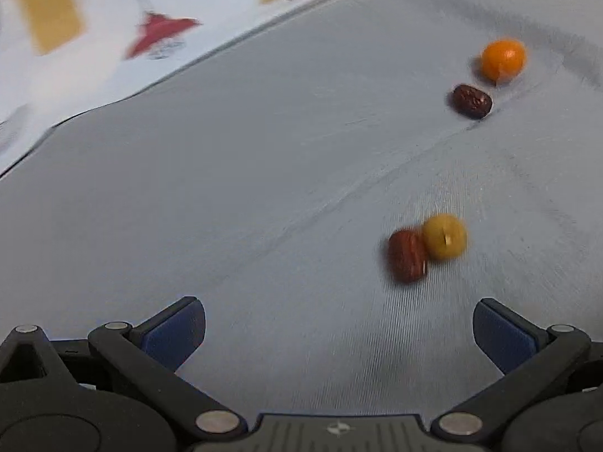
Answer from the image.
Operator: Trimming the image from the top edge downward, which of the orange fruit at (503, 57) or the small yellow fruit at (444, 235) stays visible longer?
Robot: the small yellow fruit
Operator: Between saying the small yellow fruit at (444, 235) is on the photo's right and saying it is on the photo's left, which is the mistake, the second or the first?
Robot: the second
